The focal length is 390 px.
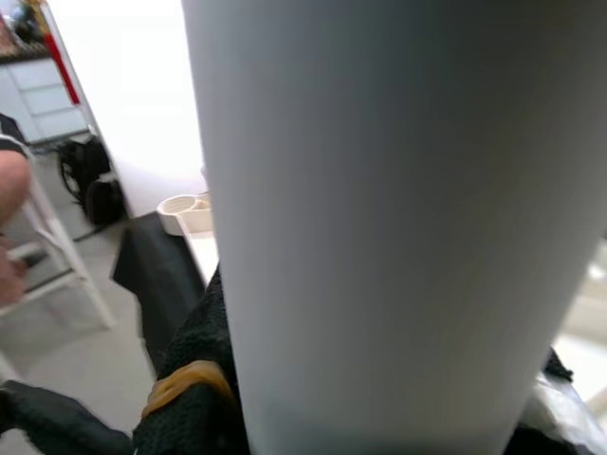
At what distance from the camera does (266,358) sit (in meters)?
0.062

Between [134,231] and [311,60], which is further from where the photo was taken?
[134,231]

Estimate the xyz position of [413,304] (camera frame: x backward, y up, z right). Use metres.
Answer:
(-0.050, -0.011, 0.015)

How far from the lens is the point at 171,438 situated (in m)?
0.062

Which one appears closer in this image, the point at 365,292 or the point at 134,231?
the point at 365,292

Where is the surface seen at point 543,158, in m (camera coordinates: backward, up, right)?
(-0.042, 0.007, 0.027)

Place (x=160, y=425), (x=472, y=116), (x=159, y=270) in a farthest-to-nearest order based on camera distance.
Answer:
(x=159, y=270)
(x=160, y=425)
(x=472, y=116)

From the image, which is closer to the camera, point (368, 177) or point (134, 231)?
point (368, 177)

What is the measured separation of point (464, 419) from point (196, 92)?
6.4 centimetres

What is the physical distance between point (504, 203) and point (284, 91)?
0.092 ft

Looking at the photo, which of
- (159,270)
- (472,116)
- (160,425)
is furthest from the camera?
(159,270)

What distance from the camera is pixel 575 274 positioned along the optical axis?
2.06 inches

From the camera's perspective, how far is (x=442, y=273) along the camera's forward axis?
0.048 meters

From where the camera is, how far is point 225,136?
0.050 metres

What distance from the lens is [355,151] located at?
0.043 metres

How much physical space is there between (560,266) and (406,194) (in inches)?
0.97

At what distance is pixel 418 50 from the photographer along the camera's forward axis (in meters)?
0.038

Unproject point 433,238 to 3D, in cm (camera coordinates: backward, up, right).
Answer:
(-4.6, -0.2, 1.6)

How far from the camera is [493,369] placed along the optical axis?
56mm

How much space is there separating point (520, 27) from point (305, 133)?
23mm

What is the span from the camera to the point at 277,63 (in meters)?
0.042

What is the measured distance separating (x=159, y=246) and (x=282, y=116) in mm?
488

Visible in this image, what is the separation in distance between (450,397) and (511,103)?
43mm
